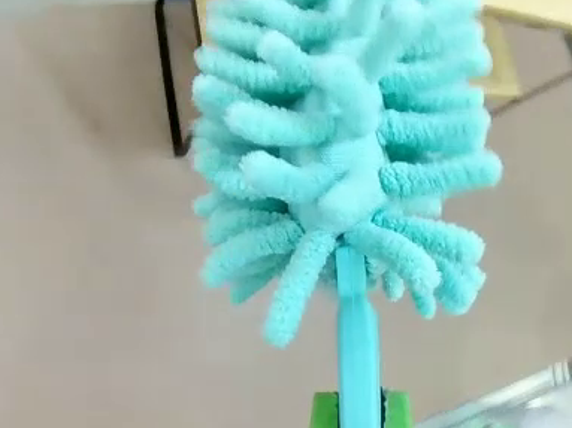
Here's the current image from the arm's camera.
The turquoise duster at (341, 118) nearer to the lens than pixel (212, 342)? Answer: Yes
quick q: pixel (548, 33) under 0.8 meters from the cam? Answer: No
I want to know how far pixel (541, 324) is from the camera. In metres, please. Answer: ~0.78 meters
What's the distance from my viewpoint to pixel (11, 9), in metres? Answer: ~1.39 meters
